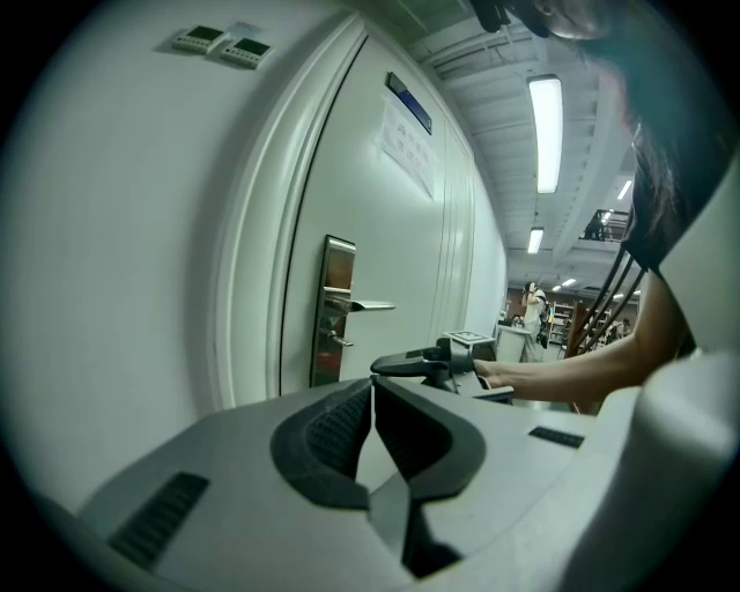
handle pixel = x=370, y=305
